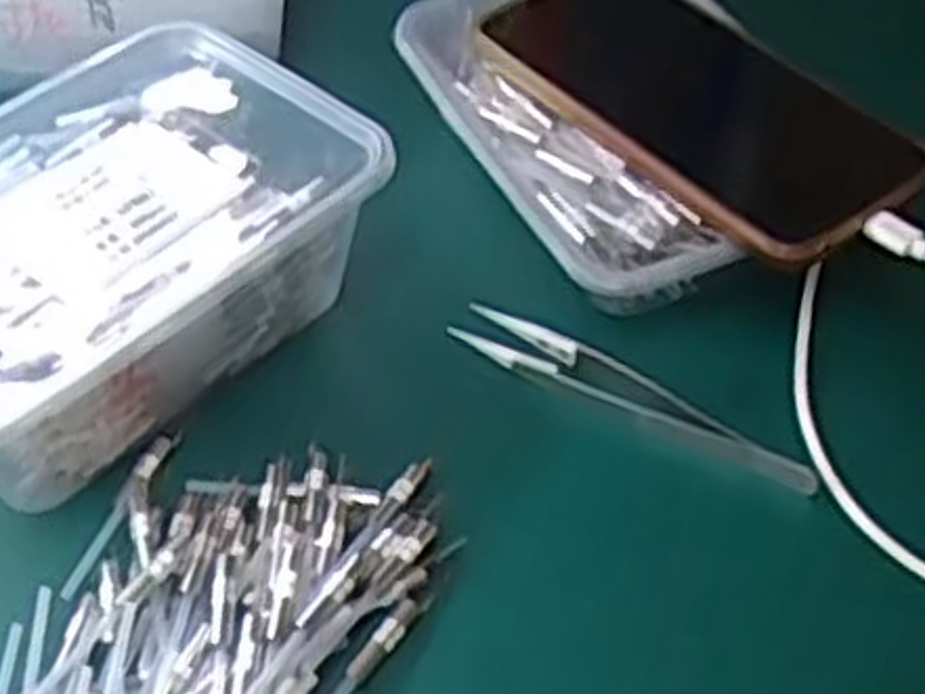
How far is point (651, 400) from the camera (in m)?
0.433
